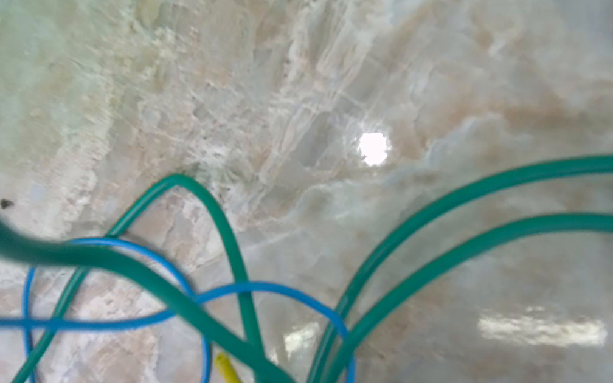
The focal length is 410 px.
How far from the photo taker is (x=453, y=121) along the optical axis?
0.304 feet

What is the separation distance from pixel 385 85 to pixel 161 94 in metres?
0.058

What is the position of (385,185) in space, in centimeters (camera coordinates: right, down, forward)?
(1.8, -0.1, 9.6)

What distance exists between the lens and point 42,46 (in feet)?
0.399

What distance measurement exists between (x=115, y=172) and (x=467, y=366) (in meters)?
0.103

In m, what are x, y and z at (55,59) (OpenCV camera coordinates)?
(-0.071, -0.034, 0.121)

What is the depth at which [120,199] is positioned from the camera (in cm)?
11.5

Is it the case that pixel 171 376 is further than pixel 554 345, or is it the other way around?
pixel 171 376

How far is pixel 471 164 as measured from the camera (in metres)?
0.092

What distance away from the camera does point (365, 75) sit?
9.8cm

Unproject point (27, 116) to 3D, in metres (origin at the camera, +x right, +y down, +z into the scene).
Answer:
(-0.082, -0.020, 0.123)

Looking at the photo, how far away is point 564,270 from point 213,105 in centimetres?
9.0

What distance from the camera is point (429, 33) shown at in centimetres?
9.4

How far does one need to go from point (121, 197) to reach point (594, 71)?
0.116 meters

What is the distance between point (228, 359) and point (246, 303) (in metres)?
0.017

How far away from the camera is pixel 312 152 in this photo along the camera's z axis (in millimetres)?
101

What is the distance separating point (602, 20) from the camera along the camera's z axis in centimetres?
8.6

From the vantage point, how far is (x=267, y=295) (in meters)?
0.104

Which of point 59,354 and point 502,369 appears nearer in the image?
point 502,369

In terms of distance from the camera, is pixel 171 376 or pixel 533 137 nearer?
pixel 533 137

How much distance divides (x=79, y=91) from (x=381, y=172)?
0.284 ft
